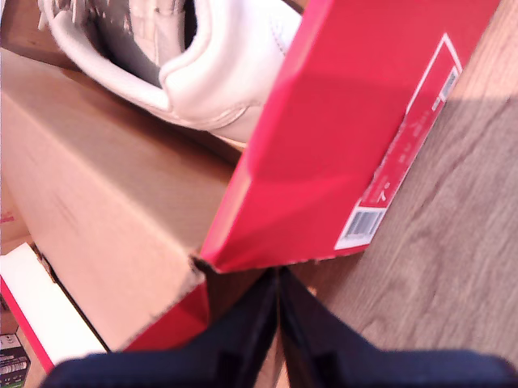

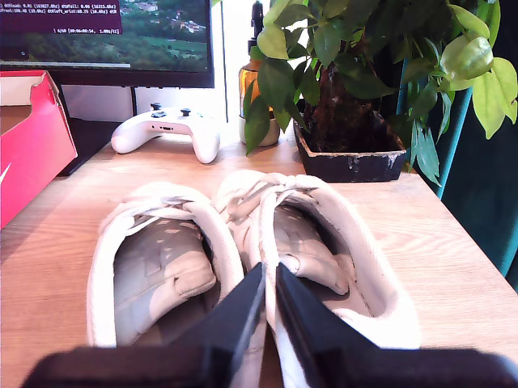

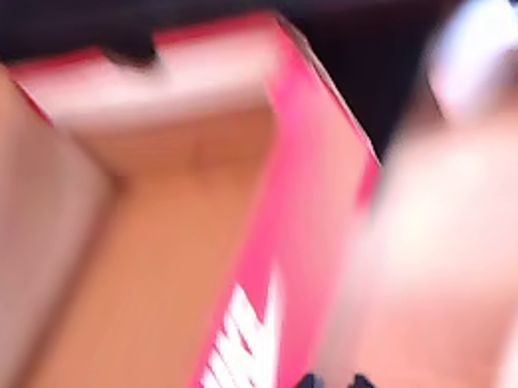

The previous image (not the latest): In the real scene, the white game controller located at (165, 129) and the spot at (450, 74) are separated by 14.2 inches, point to point.
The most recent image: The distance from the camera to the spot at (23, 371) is 22.3 inches.
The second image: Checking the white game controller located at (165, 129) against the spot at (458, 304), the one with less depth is the spot at (458, 304).
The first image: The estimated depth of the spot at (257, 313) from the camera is 3.8 inches.
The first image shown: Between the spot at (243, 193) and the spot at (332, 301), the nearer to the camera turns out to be the spot at (243, 193).
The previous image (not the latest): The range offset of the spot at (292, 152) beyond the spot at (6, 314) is 10.0 inches.
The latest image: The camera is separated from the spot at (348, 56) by 25.0 inches.
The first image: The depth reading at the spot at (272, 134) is 3.1 inches.
